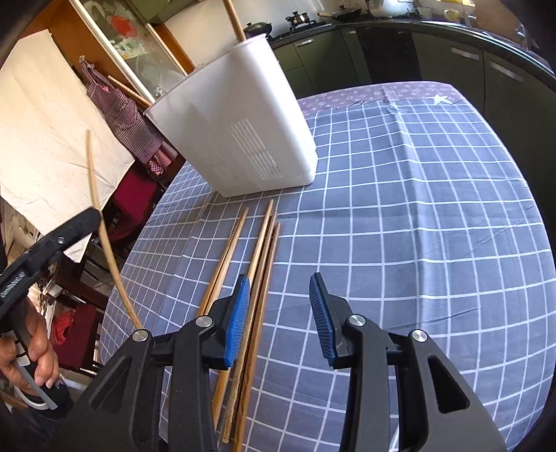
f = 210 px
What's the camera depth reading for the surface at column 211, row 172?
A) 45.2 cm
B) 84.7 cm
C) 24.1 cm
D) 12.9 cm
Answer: C) 24.1 cm
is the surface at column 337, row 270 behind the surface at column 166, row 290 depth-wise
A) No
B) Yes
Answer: A) No
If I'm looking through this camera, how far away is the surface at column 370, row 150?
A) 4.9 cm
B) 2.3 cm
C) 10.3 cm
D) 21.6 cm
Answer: D) 21.6 cm
